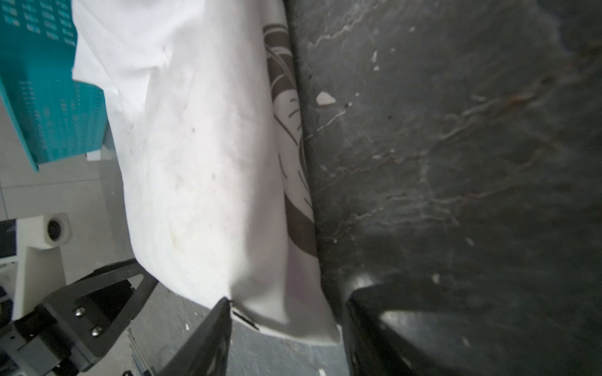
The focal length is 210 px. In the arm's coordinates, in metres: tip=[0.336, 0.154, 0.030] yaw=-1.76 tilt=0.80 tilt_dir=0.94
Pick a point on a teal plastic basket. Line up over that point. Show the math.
Teal plastic basket: at (57, 110)
Spot straight below the gripper: (287, 307)
Error right in the picture: about -0.369 m
Error up in the picture: about 0.118 m
Picture right, in the arm's axes = (cos(yaw), sin(yaw)) = (cos(-1.76), sin(-1.76)) = (-0.188, -0.982)
Picture up, in the arm's axes = (-sin(yaw), cos(yaw)) = (0.982, -0.188)
Move = error right * picture right + error up * picture up = -0.369 * (-0.188, -0.982) + 0.118 * (0.982, -0.188) = (0.185, 0.340) m
Target = tip + move = (0.336, 0.154) + (0.185, 0.340) = (0.521, 0.494) m
Length of the move = sqrt(0.185^2 + 0.340^2) = 0.387 m
Lined up to begin with (within 0.02 m)? 0.387 >= 0.02, so no
